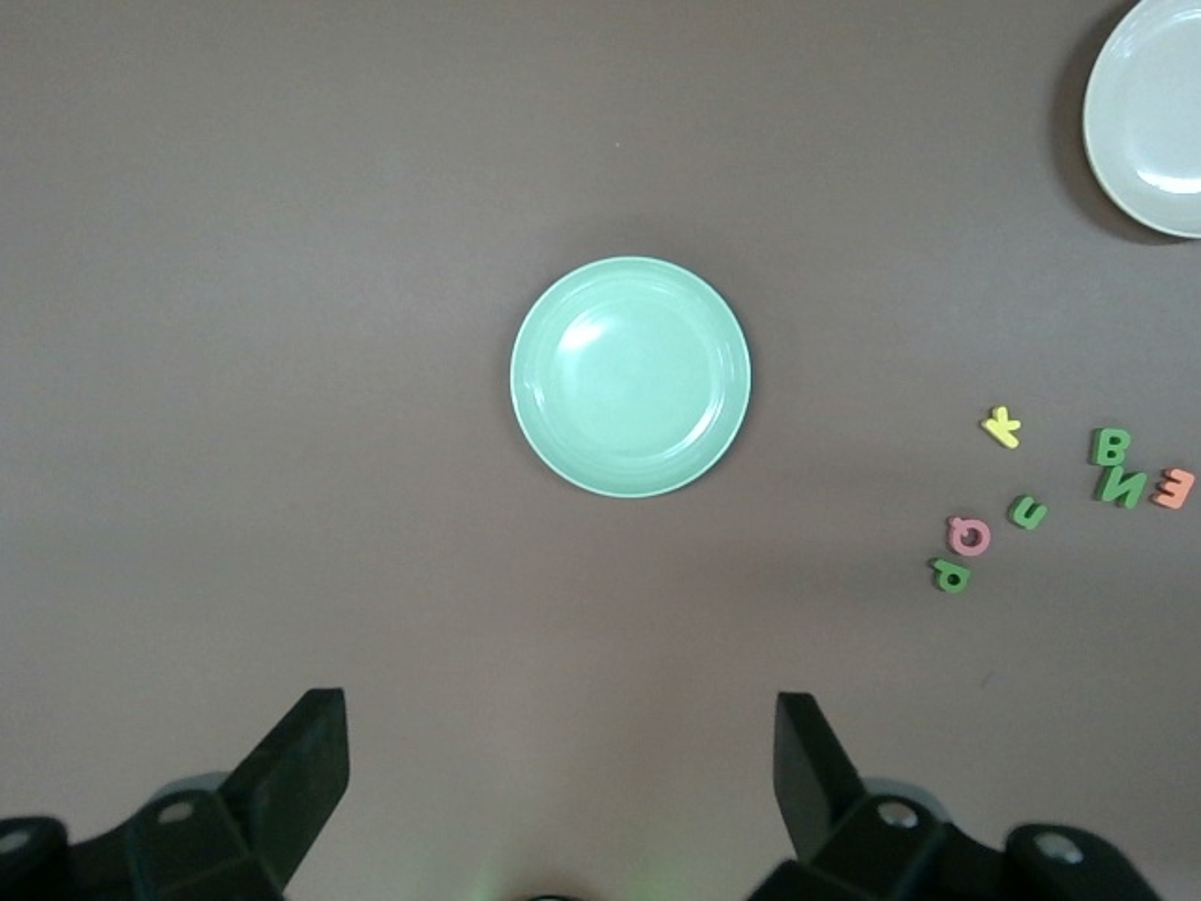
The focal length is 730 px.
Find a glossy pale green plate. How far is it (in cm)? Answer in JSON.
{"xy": [631, 361], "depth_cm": 62.5}
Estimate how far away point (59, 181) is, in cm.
63.5
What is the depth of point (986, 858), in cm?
10.2
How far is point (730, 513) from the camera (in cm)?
64.3
